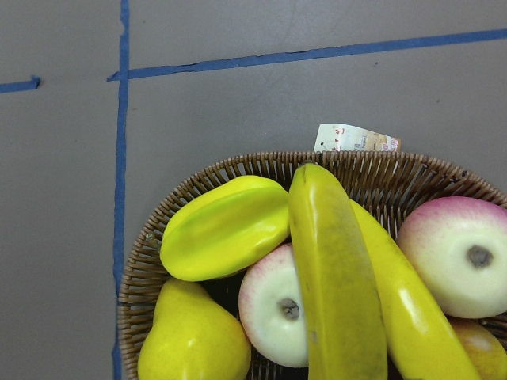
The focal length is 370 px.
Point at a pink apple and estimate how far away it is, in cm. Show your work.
Location: (272, 313)
Opposite edges: (262, 258), (280, 364)
Span in pixels = √((280 − 262)² + (364 − 258)²) = 108 px
True span ≈ 6.5 cm
Depth = focal length × true span / span in pixels = 370 × 6.5 / 108 = 22.3 cm
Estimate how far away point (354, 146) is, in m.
0.313
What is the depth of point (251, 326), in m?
0.228
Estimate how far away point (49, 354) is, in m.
0.311
